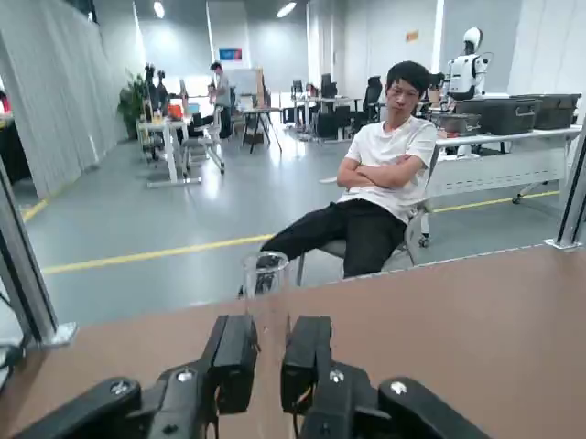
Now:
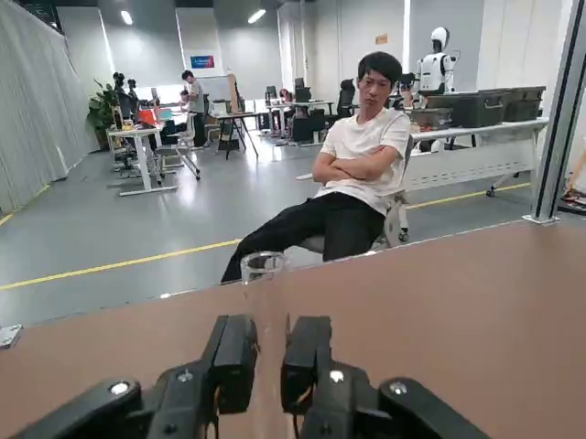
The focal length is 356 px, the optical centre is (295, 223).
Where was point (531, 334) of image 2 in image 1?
[542, 366]
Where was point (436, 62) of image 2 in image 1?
[467, 64]
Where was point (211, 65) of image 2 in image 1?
[239, 58]
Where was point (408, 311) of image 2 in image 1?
[426, 334]
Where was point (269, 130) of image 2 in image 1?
[294, 124]
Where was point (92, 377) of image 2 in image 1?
[140, 378]
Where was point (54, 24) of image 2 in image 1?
[90, 13]
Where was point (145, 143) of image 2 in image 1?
[172, 135]
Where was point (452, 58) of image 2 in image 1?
[485, 61]
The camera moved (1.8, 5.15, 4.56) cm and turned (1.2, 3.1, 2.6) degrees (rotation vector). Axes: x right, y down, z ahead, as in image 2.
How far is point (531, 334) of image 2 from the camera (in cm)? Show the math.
In image 1: (542, 366)
Lens distortion: small
With the camera's turn undone = (542, 366) rotated by (-1.2, -3.1, -2.6) degrees = (522, 359)
Shift in y = 359 − 334 = 25 px
Pixels from centre = 359 − 223 = 136 px
Depth = (focal length × move down − pixels from centre × move ahead) ÷ shift = (356 × 5.15 − 136 × 4.56) ÷ 25 = (1833.4 − 620.16) ÷ 25 = 1213.24 ÷ 25 = 48.5 cm
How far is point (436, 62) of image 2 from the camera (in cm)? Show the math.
In image 1: (467, 64)
Lens distortion: small
With the camera's turn undone = (467, 64) rotated by (-1.2, -3.1, -2.6) degrees = (435, 70)
Shift in y = 70 − 62 = 8 px, too small to triangulate
Estimated depth ≈ 358.5 cm
